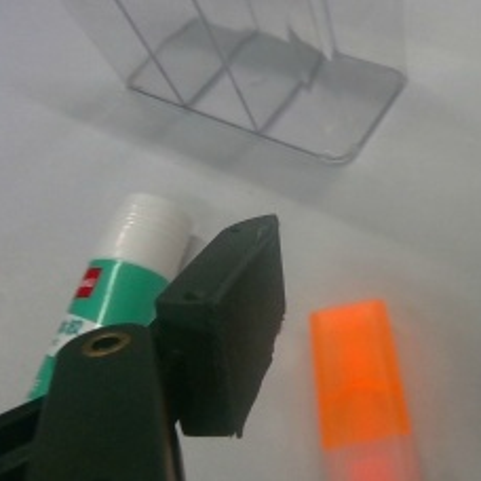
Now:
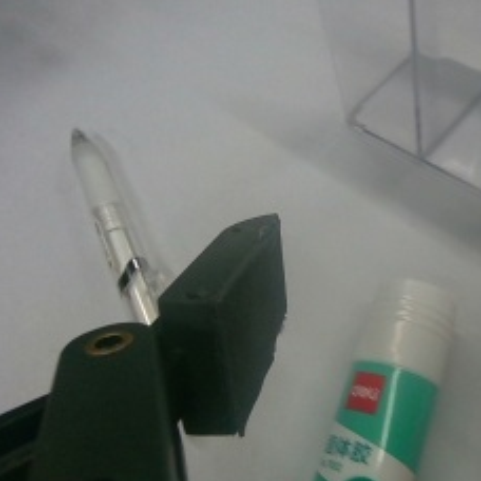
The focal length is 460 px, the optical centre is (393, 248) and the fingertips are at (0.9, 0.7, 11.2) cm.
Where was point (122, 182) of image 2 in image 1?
out of view
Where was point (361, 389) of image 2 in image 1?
[85, 281]
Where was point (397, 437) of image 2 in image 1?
[114, 314]
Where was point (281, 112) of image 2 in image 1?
[68, 87]
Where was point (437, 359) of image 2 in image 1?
[163, 253]
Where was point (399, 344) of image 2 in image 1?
[122, 242]
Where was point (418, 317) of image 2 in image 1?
[143, 222]
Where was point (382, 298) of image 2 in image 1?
[116, 212]
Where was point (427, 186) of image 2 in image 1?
[191, 129]
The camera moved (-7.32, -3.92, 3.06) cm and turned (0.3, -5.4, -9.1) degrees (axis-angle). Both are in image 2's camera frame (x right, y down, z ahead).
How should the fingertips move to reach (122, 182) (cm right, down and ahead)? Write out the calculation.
In image 1: out of view, so can't triangulate
Estimated depth ≈ 19.2 cm
Right of the camera = (x - centre x) * depth / focal length = (122 - 393) * 19.2 / 460 = -11.3 cm
Down from the camera = (y - centre y) * depth / focal length = (182 - 248) * 19.2 / 460 = -2.8 cm
Offset = (right, down, depth) - fingertips = (-11.3, -2.8, 19.2) - (0.9, 0.7, 11.2) = (-12.2, -3.5, 8.0) cm
Would closing now pinch that exact spot? no
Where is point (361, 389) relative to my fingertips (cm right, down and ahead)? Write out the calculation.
In image 1: (85, 281)
Lens distortion: small
With the camera's turn undone = (85, 281) rotated by (-0.3, 5.4, 9.1) degrees = (143, 238)
Disparity in x = 143 - 361 = -218 px
Pixels from centre = 143 - 393 = -250 px
Depth = (focal length * move right - pixels from centre * move ahead) / disparity = (460 * (-7.32) - (-250) * 3.06) / (-218) = (-3367.2 - (-765)) / (-218) = -2602.2 / (-218) = 11.9 cm
Right of the camera = (x - centre x) * depth / focal length = (361 - 393) * 11.9 / 460 = -0.8 cm
Down from the camera = (y - centre y) * depth / focal length = (389 - 248) * 11.9 / 460 = 3.6 cm
Offset = (right, down, depth) - fingertips = (-0.8, 3.6, 11.9) - (0.9, 0.7, 11.2) = (-1.7, 2.9, 0.7) cm
Would closing now pinch that exact spot? no
